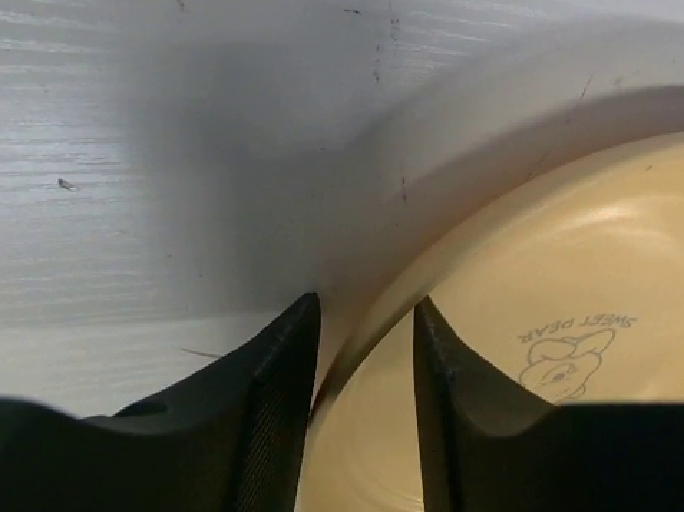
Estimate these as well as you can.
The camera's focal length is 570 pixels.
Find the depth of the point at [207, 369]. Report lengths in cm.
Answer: 9.7 centimetres.
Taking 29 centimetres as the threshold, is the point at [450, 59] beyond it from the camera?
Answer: Nope.
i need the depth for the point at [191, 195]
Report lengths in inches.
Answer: 4.9 inches.
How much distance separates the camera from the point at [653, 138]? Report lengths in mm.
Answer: 141 millimetres.
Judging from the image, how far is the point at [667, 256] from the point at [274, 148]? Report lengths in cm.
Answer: 12.4 centimetres.
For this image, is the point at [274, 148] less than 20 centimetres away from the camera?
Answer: Yep.
